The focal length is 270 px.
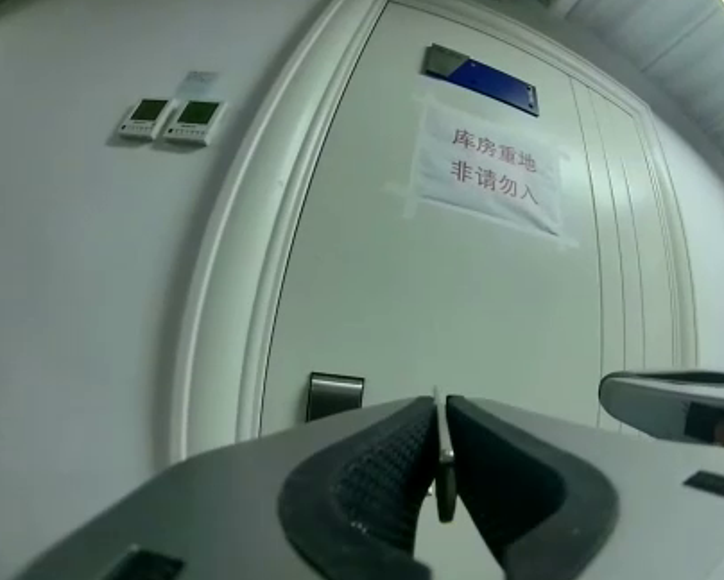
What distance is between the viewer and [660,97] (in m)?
0.573

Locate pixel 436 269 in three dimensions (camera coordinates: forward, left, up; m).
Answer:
(0.388, -0.109, 0.030)

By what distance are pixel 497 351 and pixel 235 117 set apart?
1.865 ft

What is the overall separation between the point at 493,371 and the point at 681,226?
77.0cm

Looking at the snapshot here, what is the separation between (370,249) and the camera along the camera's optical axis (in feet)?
1.275

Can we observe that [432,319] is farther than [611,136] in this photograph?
No

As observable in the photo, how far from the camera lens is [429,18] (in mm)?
485

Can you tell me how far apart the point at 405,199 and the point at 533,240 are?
0.238m

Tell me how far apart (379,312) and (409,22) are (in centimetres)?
69.1

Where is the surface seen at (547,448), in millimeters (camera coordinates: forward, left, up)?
(57, -47, -45)

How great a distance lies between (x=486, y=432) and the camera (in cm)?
7.6

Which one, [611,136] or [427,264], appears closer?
[427,264]

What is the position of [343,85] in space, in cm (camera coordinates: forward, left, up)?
(42.9, 5.3, 37.4)

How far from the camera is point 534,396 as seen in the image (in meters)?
0.364

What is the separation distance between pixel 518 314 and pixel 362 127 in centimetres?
40.9

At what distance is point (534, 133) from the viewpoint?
441 mm

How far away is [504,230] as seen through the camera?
40.3 centimetres

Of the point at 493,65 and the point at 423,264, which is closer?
the point at 423,264

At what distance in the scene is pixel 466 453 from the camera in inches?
3.48

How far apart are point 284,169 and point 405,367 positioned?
33.6 centimetres

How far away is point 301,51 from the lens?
0.407 m
